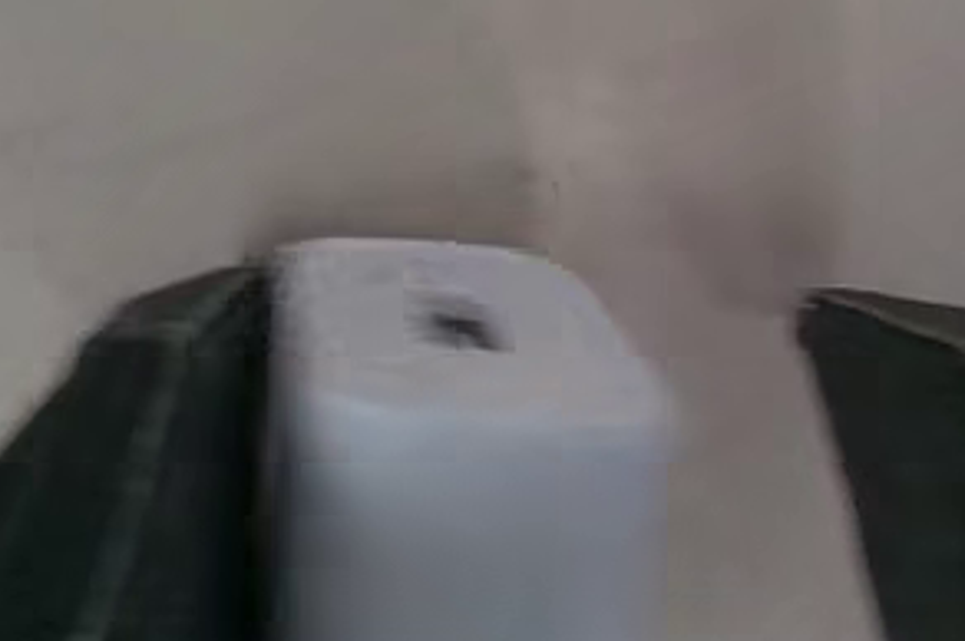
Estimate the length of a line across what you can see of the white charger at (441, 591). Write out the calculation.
Physical span ≈ 2.5 cm
Opposite edges: (271, 587), (650, 598)
Span in pixels = √((650 - 271)² + (598 - 587)²) = 379 px
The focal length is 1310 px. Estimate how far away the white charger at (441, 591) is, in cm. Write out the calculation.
Distance = focal length × physical span / span in pixels = 1310 × 2.5 / 379 = 8.6 cm
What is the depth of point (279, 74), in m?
0.103
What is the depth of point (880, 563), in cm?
9.1
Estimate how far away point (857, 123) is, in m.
0.109
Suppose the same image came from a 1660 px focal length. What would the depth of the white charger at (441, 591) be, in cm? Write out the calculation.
Distance = focal length × physical span / span in pixels = 1660 × 2.5 / 379 = 10.9 cm
